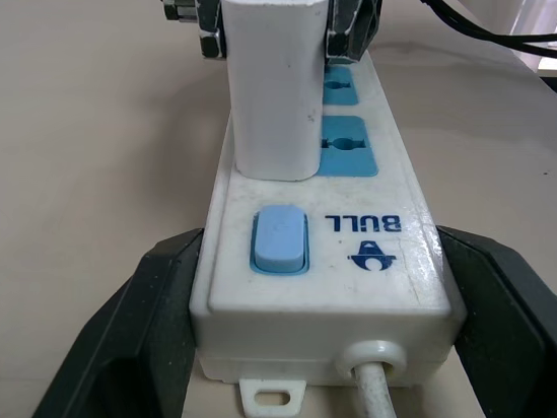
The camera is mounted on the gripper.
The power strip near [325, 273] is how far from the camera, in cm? 8.7 centimetres
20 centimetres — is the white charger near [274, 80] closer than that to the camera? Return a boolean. True
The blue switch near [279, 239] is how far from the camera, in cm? 8.8 centimetres
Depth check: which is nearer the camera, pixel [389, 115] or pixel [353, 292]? Pixel [353, 292]
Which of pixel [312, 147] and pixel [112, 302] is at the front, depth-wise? Pixel [112, 302]
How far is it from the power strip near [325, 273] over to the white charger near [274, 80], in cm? 4.3 centimetres
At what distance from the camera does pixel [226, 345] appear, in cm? 8.6 centimetres
